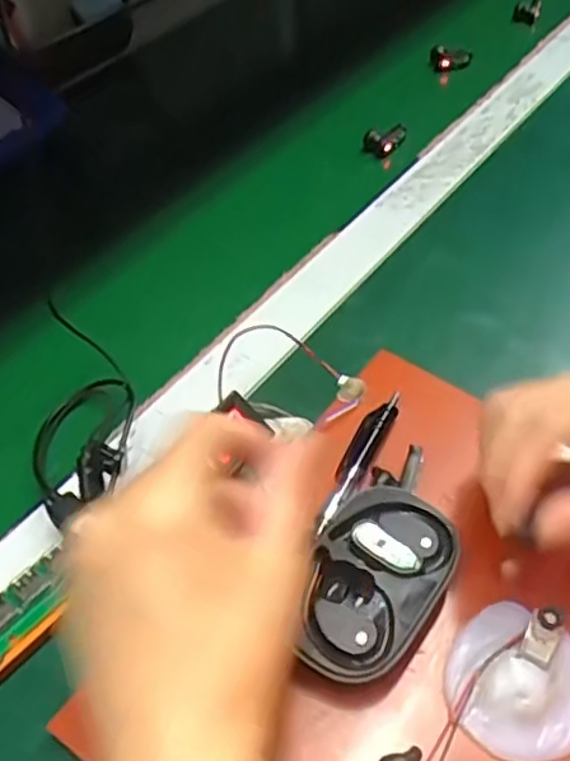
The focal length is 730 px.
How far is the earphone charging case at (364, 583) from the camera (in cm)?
32.5
